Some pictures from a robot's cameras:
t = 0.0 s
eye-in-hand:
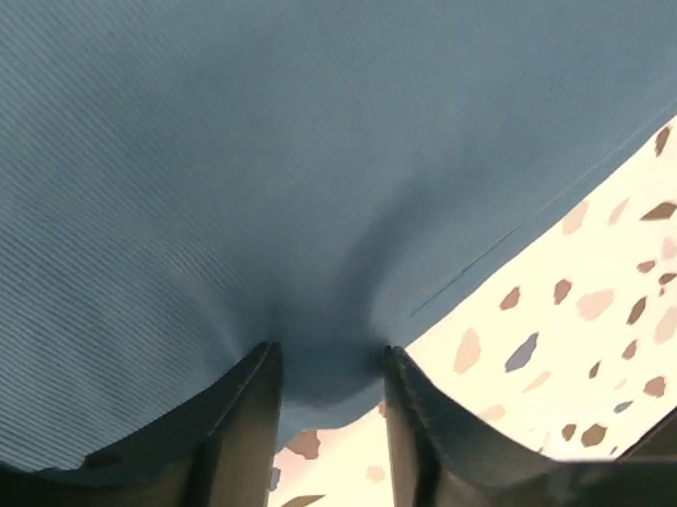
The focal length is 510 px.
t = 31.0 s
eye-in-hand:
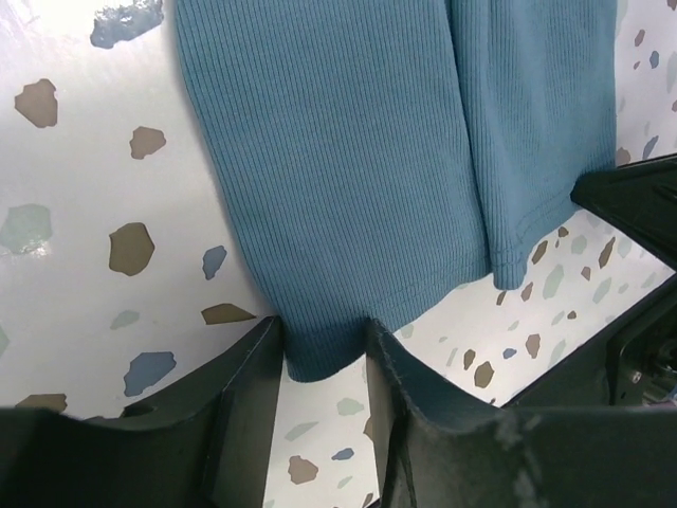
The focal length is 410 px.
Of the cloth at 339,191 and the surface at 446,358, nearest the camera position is the cloth at 339,191.
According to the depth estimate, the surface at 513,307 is 22cm from the camera.
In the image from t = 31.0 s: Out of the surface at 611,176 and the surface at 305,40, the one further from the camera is the surface at 611,176.
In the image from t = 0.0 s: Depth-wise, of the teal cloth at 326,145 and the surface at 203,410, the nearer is the surface at 203,410.
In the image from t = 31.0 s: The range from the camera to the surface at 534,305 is 23cm.
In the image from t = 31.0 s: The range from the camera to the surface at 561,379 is 27cm.
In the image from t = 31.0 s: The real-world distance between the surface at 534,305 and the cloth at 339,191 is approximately 15cm.
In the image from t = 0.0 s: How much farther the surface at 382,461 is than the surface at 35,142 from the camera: 9cm.
